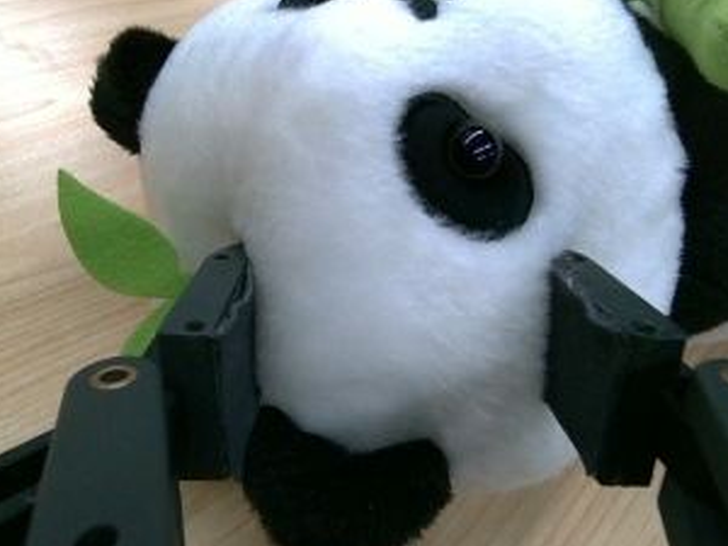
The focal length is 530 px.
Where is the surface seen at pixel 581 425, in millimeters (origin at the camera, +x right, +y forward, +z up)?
(30, 75, -22)

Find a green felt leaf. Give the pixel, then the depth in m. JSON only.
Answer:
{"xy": [112, 243], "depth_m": 0.119}

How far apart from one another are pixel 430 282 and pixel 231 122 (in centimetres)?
4.2

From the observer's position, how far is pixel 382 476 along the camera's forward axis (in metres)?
0.079

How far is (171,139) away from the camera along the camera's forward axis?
0.320ft

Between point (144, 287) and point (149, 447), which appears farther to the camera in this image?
point (144, 287)

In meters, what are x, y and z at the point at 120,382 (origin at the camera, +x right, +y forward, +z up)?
(-0.031, 0.064, -0.014)

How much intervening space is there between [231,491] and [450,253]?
9.0 centimetres

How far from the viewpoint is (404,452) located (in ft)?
0.272

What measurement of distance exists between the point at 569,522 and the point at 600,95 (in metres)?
0.119

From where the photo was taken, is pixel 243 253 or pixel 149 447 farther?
pixel 243 253

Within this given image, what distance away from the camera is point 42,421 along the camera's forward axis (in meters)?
0.126

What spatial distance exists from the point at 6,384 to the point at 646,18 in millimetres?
163

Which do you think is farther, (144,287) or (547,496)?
(547,496)

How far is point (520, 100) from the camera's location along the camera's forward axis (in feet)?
0.261

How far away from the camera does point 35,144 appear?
17.8 cm

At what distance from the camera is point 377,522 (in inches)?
2.98

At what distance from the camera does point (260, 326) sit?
85 mm
